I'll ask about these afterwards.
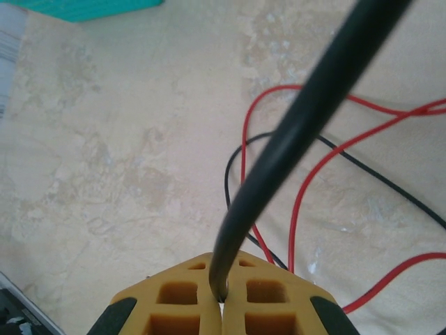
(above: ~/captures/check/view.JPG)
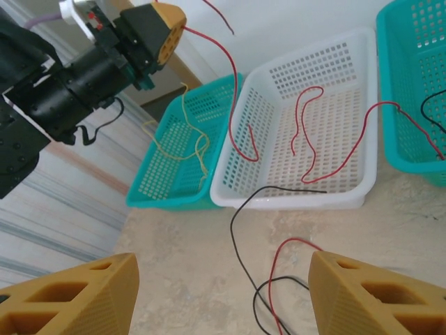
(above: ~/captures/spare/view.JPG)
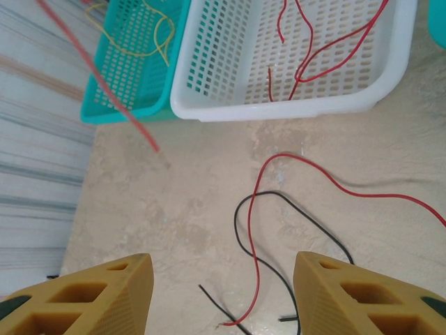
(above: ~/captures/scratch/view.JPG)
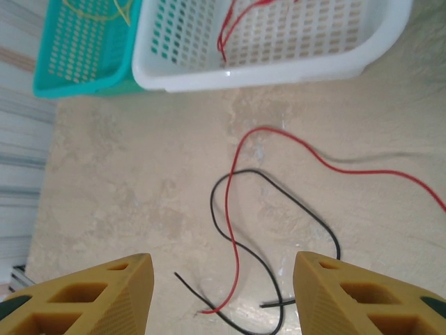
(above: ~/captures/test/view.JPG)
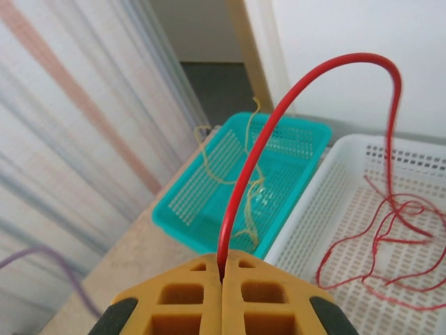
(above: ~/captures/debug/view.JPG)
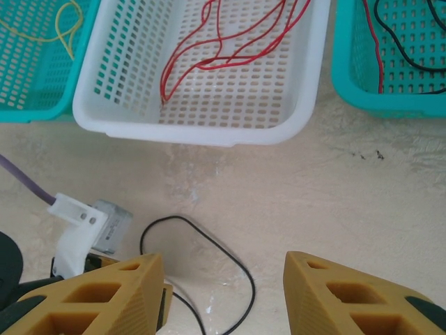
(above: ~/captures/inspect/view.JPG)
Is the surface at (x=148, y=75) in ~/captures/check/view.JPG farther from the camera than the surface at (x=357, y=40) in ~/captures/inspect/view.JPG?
yes
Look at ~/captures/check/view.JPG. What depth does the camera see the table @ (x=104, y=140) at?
about 33.3 centimetres
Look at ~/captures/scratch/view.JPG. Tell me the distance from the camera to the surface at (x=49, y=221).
about 69.5 centimetres
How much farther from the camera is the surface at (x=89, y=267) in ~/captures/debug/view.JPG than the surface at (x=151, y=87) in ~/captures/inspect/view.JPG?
34.4 centimetres
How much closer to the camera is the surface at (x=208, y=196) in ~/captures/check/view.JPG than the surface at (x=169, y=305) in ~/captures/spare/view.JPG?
29.6 centimetres
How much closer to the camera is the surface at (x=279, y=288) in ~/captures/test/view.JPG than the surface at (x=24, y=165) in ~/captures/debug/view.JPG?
28.0 centimetres
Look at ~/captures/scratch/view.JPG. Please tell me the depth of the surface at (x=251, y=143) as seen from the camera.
about 39.9 centimetres
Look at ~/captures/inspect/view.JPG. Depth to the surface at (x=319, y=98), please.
about 32.2 centimetres
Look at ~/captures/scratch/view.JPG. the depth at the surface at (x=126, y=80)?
about 58.7 centimetres
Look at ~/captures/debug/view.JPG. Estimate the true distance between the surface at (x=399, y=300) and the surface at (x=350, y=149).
about 26.2 centimetres
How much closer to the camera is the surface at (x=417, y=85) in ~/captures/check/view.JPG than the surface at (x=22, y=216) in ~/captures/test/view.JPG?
48.0 centimetres
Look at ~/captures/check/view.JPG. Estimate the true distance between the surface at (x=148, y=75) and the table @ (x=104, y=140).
about 9.6 centimetres
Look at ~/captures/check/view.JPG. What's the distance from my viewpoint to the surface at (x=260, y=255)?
about 21.2 centimetres
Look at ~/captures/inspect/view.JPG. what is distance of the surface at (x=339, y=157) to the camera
about 30.0 centimetres
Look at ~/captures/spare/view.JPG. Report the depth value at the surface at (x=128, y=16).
about 29.0 centimetres
